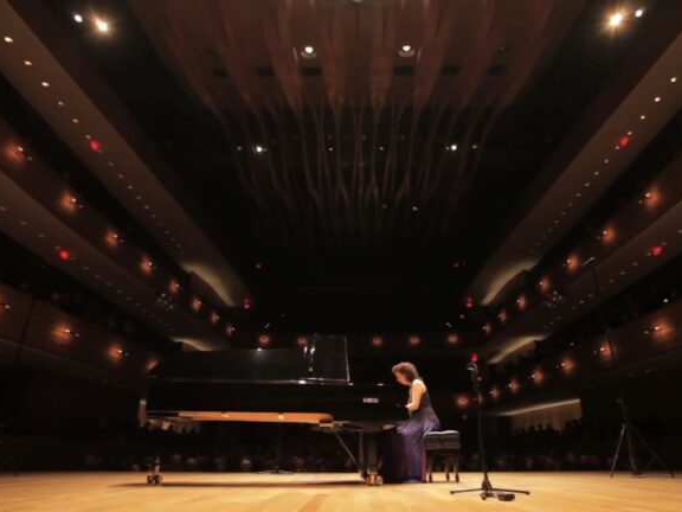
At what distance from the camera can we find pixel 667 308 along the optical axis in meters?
9.57

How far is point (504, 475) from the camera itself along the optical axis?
8061 millimetres

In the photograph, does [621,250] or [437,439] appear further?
[621,250]

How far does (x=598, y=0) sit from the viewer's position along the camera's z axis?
287 inches

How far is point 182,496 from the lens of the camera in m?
3.63

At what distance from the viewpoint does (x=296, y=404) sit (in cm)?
415

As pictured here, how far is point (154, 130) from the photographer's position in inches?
425

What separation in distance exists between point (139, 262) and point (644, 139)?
11.7m

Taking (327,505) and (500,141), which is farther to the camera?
(500,141)

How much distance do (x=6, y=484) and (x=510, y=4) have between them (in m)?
8.24

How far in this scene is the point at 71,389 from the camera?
1322 cm

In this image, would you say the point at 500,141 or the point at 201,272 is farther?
the point at 201,272

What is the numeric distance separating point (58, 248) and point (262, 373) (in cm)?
849

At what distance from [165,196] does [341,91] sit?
221 inches

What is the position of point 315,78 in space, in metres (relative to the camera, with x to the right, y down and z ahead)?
(-0.43, -3.06, 8.29)

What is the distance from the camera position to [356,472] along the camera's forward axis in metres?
8.89

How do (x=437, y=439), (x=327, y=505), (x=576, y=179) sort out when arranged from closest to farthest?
(x=327, y=505)
(x=437, y=439)
(x=576, y=179)

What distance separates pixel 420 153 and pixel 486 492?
8315mm

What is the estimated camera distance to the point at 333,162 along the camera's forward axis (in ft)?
34.7

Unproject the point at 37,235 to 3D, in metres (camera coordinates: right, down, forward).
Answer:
(-6.34, -0.44, 10.17)

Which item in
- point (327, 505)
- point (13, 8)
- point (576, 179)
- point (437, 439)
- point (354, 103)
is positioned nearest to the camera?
point (327, 505)

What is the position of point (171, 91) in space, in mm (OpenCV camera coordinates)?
(-3387, -3280, 9656)

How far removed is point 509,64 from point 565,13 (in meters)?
1.02
